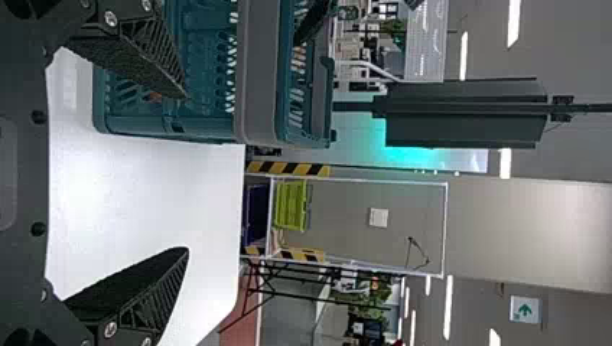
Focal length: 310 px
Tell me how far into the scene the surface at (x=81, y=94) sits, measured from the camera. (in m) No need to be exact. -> approximately 0.4 m
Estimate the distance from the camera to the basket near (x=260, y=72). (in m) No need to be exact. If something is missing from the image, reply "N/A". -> approximately 0.3 m
